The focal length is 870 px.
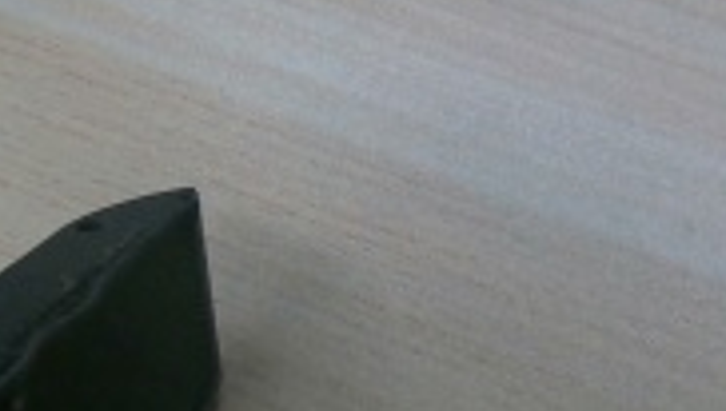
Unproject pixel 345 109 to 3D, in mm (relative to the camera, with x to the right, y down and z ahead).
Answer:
(-2, -13, 116)

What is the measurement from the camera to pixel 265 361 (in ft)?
0.341

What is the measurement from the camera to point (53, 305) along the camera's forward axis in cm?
6.7

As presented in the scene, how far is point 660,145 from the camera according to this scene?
0.343 ft

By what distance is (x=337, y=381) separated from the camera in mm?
101

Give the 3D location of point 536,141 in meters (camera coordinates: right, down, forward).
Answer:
(0.022, -0.008, 0.108)

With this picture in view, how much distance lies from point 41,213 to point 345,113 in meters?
0.039

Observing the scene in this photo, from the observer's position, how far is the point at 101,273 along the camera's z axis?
71 mm

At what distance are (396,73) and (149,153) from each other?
0.108 ft

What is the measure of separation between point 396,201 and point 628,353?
34 mm

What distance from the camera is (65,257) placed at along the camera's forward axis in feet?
0.241

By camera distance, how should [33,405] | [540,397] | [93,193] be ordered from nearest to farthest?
[33,405] < [540,397] < [93,193]

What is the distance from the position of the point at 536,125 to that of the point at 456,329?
2.8cm

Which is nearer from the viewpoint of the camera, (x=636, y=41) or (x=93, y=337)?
(x=93, y=337)

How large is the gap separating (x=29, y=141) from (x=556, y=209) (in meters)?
0.068

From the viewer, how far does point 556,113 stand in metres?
0.110

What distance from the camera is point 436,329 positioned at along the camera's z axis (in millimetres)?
101

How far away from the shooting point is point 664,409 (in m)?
0.092

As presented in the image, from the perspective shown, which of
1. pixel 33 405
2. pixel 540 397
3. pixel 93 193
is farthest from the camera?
pixel 93 193

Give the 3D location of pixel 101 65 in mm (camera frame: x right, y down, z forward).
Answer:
(-34, -19, 126)

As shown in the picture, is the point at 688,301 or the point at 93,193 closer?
the point at 688,301

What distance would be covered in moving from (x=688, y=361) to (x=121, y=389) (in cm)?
5.8

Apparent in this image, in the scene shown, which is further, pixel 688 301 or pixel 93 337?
pixel 688 301
